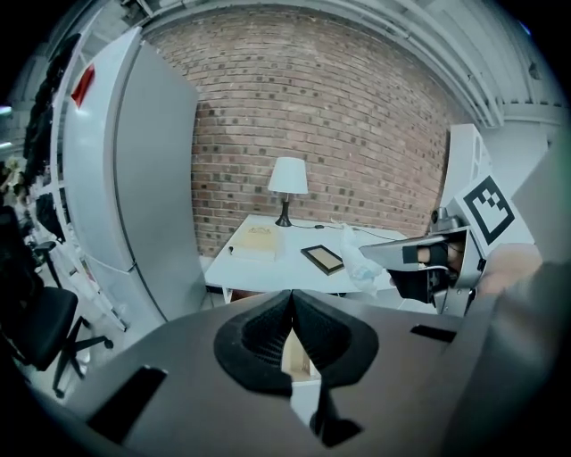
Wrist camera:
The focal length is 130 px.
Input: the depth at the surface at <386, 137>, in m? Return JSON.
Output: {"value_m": 0.736}
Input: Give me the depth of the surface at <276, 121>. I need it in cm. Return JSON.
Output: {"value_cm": 67.4}
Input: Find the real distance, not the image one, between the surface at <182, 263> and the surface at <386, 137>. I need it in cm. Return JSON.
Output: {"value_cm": 160.4}
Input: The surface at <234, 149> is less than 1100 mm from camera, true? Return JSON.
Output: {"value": true}
